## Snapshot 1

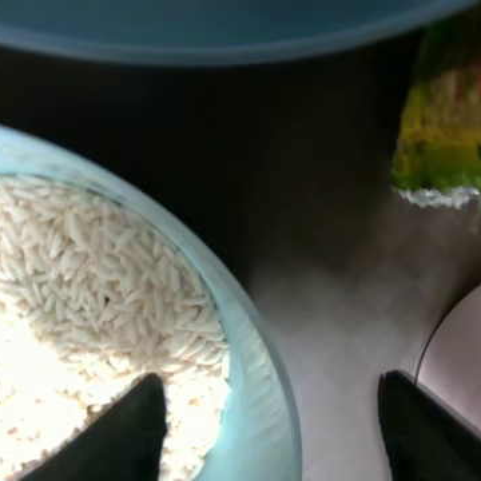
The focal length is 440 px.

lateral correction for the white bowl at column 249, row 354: left 0.5 cm
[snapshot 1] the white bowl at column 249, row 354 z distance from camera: 10.8 cm
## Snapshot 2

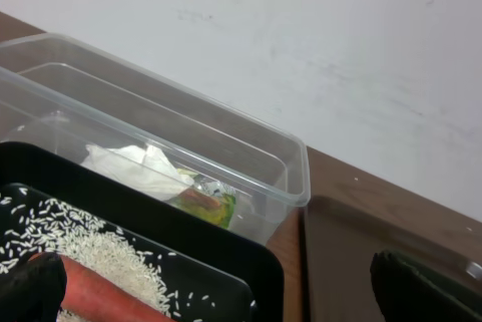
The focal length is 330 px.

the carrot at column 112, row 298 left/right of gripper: left
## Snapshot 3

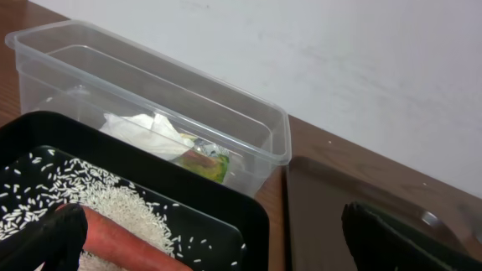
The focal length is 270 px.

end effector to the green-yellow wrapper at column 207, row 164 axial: 18.9 cm
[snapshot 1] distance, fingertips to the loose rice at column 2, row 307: 6.3 cm
